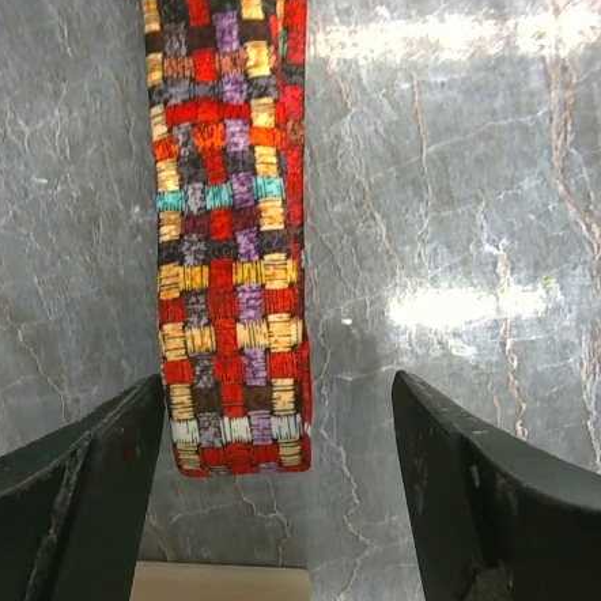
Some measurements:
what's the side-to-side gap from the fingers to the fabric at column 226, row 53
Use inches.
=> left: 0.5
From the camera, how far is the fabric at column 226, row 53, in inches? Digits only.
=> 5.2
